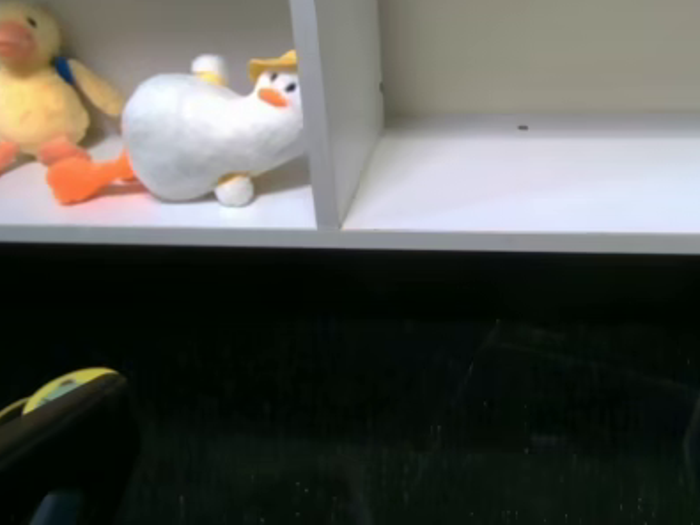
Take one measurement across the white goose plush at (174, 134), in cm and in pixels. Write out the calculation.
Actual size ≈ 7.3 cm
Edges: (172, 75), (177, 199)
Apparent size = √((177 − 172)² + (199 − 75)²) = 124 px
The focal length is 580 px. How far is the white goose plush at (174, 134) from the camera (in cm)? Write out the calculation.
Distance = focal length × actual size ÷ apparent size = 580 × 7.3 ÷ 124 = 34.1 cm
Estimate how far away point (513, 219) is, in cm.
32.8
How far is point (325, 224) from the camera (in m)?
0.33
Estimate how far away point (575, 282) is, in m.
0.41
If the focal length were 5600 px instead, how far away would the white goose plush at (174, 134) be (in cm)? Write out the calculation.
Distance = focal length × actual size ÷ apparent size = 5600 × 7.3 ÷ 124 = 329.7 cm
